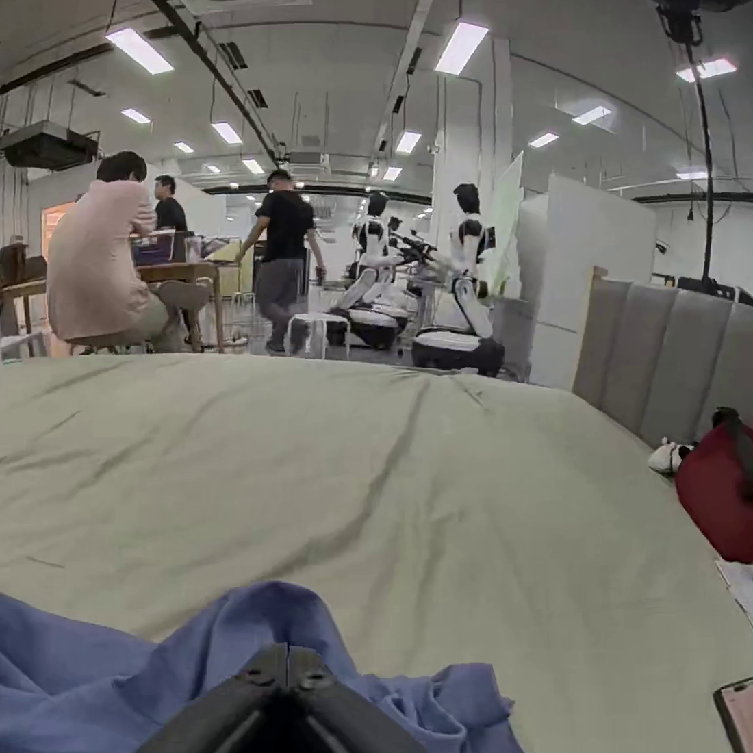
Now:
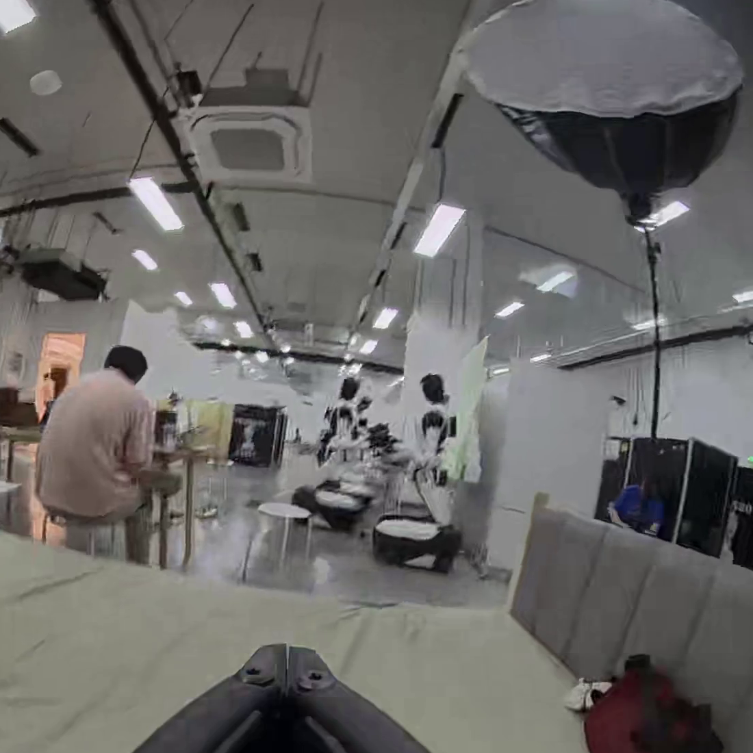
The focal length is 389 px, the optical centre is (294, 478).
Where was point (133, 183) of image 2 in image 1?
[110, 37]
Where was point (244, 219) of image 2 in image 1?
[239, 57]
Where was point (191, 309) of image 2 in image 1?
[193, 157]
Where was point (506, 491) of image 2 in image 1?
[549, 309]
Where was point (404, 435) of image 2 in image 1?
[439, 246]
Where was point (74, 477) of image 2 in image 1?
[88, 297]
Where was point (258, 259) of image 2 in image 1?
[261, 95]
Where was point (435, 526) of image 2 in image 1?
[476, 338]
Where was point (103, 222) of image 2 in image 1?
[83, 89]
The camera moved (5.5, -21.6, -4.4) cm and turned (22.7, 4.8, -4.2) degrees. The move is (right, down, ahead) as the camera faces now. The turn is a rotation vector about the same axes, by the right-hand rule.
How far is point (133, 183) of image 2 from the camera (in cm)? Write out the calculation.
Match in image 1: (110, 37)
Lens distortion: too large to triangulate
Estimated depth ≈ 313.5 cm
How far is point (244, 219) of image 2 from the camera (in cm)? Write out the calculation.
Match in image 1: (239, 57)
Lens distortion: too large to triangulate
Estimated depth ≈ 620.4 cm
